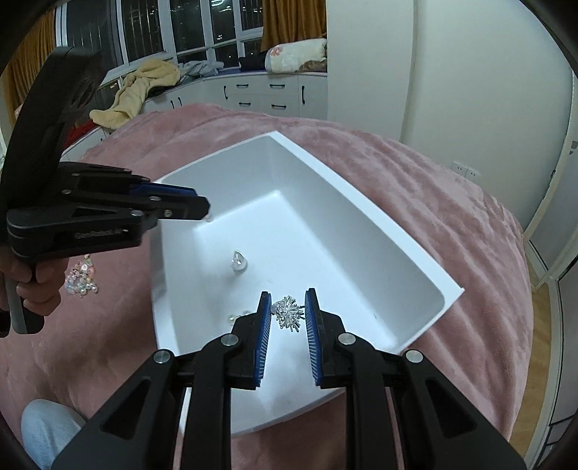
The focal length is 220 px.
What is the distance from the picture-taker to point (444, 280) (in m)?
0.113

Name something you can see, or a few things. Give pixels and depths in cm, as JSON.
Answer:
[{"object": "spiky silver cluster ornament", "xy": [289, 313], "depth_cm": 11.1}, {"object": "white rectangular bin", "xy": [365, 213], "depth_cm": 15.8}]

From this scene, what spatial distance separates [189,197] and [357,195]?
130mm

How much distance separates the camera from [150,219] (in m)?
0.111

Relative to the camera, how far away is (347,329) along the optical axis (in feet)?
0.652

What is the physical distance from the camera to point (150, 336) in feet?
0.653

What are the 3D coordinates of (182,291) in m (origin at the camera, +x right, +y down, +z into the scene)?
(-0.090, 0.044, 0.171)

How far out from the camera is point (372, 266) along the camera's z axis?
0.579 ft

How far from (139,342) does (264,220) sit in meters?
0.232

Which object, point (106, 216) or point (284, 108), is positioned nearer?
point (106, 216)

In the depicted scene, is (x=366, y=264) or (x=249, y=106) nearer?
(x=366, y=264)

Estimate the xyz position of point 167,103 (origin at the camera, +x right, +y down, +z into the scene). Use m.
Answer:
(-1.043, -1.182, 1.443)

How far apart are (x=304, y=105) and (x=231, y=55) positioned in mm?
1542

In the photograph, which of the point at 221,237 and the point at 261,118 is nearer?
the point at 221,237

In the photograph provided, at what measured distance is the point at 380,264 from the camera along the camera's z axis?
165 millimetres

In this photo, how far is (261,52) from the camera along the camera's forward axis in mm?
1507

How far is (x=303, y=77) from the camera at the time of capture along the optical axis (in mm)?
1157

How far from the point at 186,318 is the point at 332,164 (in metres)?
0.319
